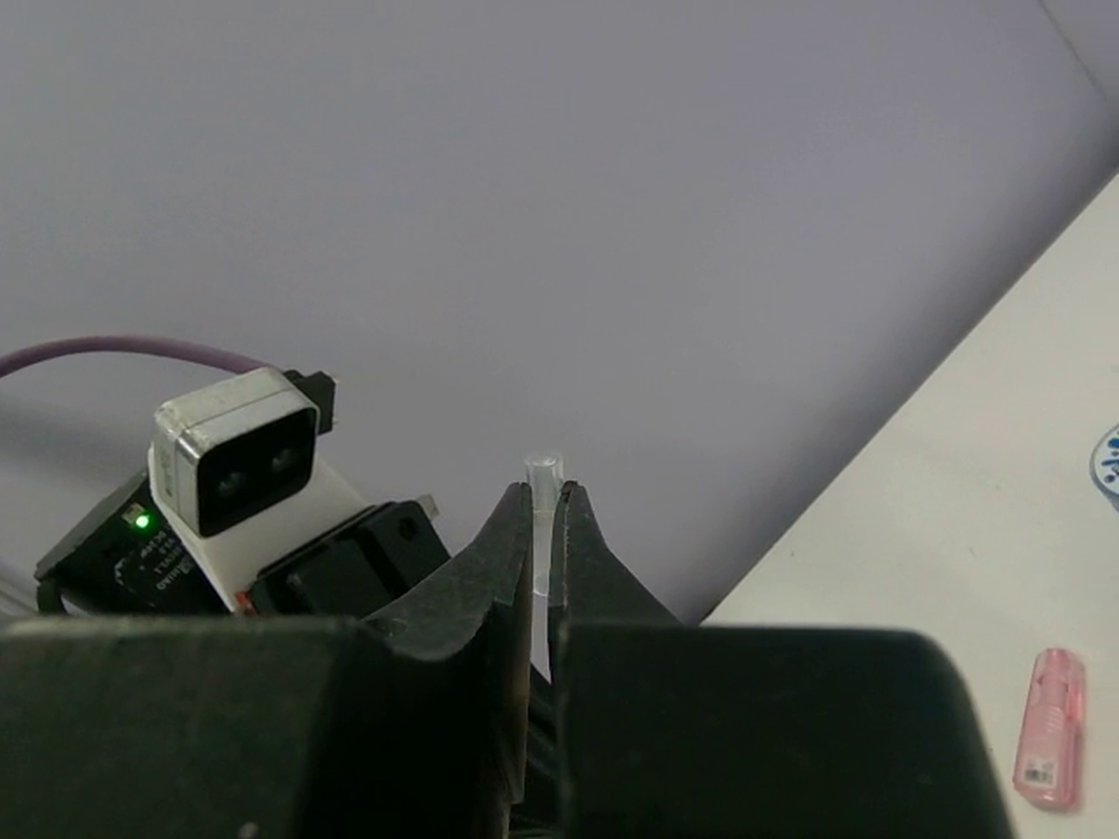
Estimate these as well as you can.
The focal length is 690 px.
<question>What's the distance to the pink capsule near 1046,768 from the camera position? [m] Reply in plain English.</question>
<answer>In camera coordinates, the pink capsule near 1046,768 has a depth of 0.349 meters.</answer>
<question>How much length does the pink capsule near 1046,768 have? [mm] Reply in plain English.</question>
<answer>End to end, the pink capsule near 1046,768 spans about 85 millimeters.</answer>
